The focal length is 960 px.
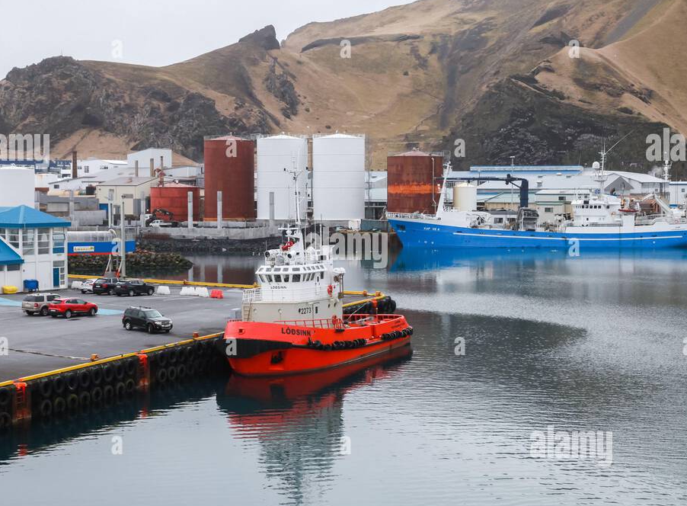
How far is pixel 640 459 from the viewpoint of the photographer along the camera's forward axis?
33.0 m

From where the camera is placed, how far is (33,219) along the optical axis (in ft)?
196

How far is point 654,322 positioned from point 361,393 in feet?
91.8

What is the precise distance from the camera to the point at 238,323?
4490 centimetres

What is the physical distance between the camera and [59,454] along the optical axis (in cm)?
3217

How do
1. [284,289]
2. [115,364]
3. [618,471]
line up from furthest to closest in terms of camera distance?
[284,289] → [115,364] → [618,471]

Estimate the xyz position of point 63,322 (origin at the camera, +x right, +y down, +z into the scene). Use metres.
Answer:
(-14.15, 3.52, 48.30)

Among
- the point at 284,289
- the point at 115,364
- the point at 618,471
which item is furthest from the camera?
the point at 284,289

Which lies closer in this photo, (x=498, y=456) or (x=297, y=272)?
(x=498, y=456)

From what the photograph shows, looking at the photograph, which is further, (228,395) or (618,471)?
(228,395)

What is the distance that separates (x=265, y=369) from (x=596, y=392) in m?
15.2

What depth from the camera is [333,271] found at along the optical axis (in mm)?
49246

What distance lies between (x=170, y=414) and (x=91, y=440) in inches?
190

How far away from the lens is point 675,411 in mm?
39298

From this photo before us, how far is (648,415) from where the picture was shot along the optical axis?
1523 inches

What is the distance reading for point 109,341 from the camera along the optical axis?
43647 millimetres

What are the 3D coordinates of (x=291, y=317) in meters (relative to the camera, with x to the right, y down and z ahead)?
(-2.53, 3.13, 46.37)

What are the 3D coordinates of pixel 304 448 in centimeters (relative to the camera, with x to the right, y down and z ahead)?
(-142, 705, 3433)

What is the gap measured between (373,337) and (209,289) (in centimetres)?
1749

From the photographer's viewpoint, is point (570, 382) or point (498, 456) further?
point (570, 382)

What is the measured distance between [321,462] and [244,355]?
1235cm

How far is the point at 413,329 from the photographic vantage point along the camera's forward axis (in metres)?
59.7

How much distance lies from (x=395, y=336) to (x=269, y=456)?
20387mm
